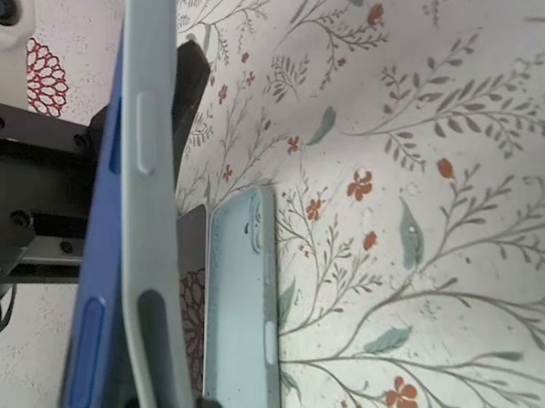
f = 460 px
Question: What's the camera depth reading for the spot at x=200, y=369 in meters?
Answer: 0.344 m

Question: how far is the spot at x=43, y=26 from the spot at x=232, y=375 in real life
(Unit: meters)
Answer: 0.712 m

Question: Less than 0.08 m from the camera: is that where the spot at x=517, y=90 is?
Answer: no

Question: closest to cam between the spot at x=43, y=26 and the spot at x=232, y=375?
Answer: the spot at x=232, y=375

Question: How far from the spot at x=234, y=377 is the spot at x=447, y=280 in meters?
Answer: 0.158 m

